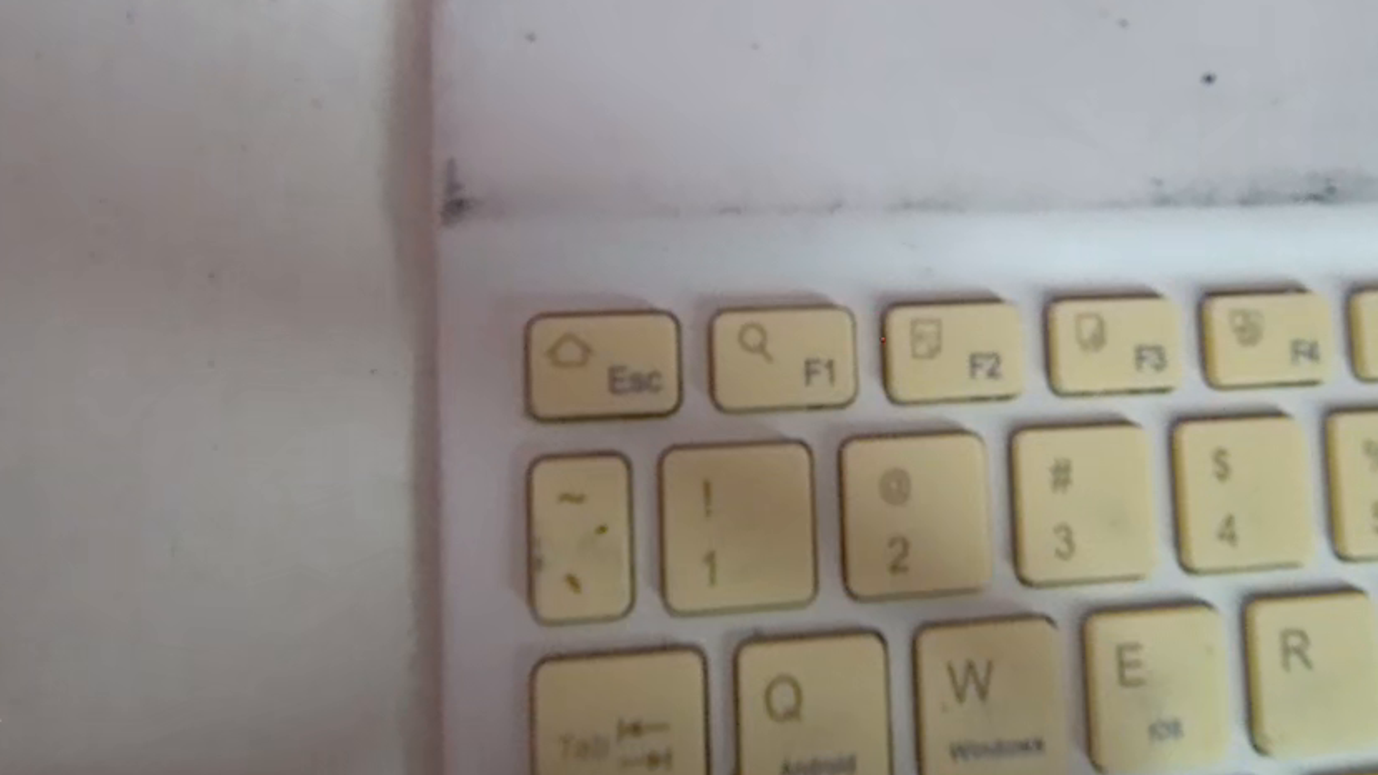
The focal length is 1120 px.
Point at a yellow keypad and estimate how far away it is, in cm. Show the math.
Position in the image: (1259, 328)
Edges: (1203, 342), (1328, 336)
Size in pixels = sqrt((1328 - 1203)^2 + (342 - 336)^2) = 125 px
Physical size ≈ 1.4 cm
Distance from the camera = focal length * physical size / size in pixels = 1120 * 1.4 / 125 = 12.5 cm
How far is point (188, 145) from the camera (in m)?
0.088
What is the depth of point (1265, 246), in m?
0.119
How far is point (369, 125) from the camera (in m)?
0.099
